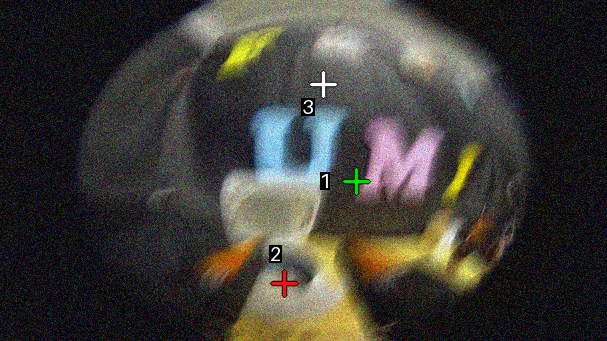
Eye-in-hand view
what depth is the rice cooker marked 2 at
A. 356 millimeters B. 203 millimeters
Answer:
A.
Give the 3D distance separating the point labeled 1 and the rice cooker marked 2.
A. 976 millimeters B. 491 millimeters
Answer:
B.
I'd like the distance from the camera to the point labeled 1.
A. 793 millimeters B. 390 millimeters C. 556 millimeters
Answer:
C.
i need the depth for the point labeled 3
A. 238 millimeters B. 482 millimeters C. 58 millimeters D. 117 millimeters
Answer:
B.
